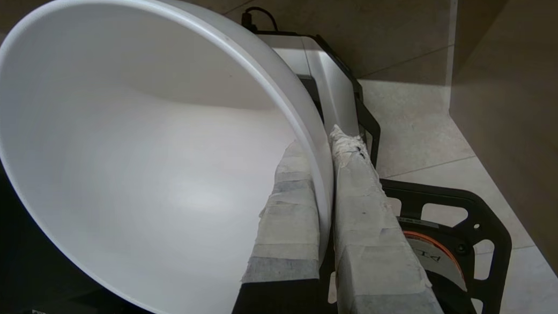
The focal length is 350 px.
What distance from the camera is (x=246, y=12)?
0.949m

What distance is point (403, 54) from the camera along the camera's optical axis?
3.121 feet

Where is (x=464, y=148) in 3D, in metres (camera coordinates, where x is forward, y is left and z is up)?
(0.970, -0.535, 0.024)

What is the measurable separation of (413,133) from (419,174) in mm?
133

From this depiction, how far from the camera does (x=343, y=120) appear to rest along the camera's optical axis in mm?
847

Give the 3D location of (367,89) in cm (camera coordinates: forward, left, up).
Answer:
(100.9, -26.2, 19.7)

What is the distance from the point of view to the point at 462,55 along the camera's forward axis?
2.536 feet

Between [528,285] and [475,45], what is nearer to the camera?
[475,45]

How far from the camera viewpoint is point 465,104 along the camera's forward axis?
2.316ft

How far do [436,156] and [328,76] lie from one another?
1.464ft

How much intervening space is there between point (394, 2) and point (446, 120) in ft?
1.173

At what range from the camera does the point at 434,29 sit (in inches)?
35.72

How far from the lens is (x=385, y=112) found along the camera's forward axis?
1.016m

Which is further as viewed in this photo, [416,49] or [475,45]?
[416,49]

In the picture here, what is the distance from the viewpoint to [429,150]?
3.312ft

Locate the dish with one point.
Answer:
[138, 147]

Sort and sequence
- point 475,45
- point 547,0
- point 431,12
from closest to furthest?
point 547,0, point 475,45, point 431,12

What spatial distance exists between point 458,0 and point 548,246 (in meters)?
0.734
